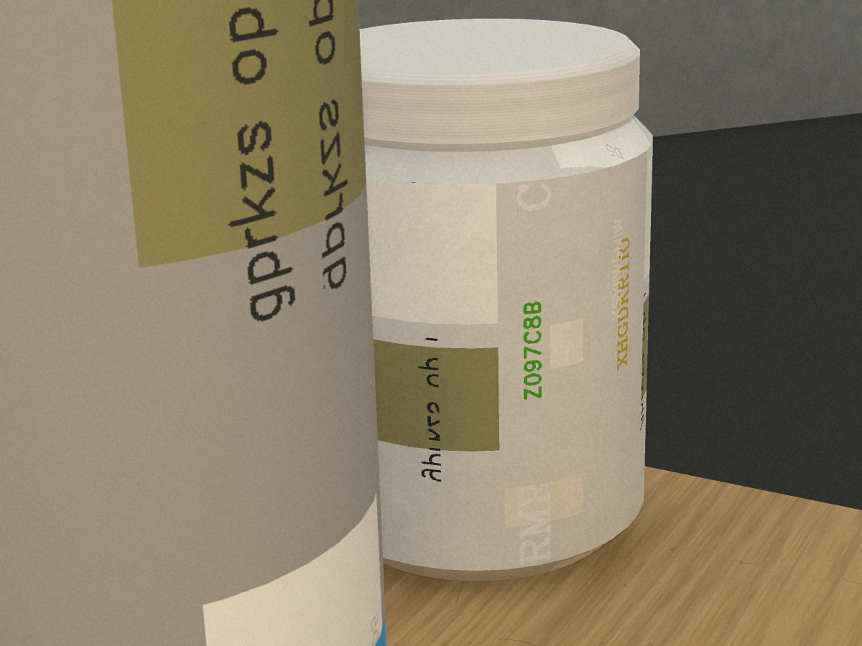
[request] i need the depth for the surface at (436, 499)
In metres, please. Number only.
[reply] 0.30
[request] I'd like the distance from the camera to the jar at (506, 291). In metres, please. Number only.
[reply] 0.28
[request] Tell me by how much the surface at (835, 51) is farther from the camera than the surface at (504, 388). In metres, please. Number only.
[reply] 3.85
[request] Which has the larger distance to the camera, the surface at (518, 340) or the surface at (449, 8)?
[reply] surface at (449, 8)
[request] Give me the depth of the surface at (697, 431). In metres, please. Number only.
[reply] 2.22
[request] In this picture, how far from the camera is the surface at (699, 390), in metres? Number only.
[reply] 2.36
